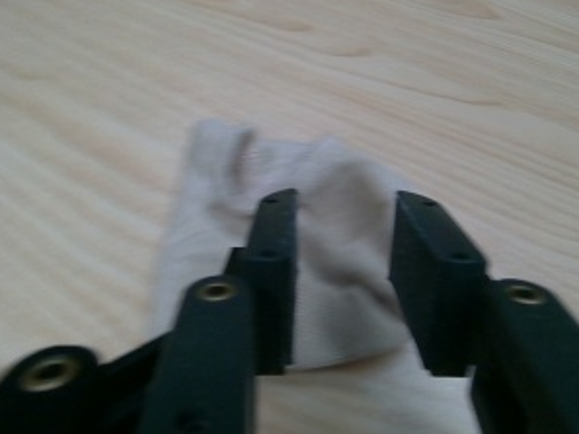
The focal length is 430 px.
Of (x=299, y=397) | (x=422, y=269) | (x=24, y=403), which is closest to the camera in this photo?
(x=24, y=403)

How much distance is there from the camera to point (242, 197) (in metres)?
0.16

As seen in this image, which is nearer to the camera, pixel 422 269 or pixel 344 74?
pixel 422 269

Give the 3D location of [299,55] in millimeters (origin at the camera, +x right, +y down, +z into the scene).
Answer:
(5, -76, 198)

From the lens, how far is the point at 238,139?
17.3 cm

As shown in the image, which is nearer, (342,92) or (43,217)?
(43,217)

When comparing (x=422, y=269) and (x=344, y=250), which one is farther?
(x=344, y=250)

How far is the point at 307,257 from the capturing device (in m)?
0.15

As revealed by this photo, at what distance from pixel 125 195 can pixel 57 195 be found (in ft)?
0.08

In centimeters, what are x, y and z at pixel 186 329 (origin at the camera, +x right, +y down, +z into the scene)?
(-1.5, 1.6, 6.2)

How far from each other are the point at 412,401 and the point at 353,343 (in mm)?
24

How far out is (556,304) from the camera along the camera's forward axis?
0.212 feet

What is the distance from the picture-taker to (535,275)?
143 mm

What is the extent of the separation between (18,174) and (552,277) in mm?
199

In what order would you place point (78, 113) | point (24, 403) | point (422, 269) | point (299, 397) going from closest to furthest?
1. point (24, 403)
2. point (422, 269)
3. point (299, 397)
4. point (78, 113)

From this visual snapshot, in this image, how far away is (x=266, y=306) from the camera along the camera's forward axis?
0.08 m

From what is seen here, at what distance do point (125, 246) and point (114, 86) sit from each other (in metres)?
0.08

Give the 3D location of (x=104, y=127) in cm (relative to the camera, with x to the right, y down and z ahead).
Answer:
(-7.6, -3.7, 17.7)

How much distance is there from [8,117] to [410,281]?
17.7 centimetres

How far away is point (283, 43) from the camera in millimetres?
202

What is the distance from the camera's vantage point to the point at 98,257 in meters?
0.15

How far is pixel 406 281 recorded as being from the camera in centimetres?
9.0

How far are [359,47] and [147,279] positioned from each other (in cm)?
14.3
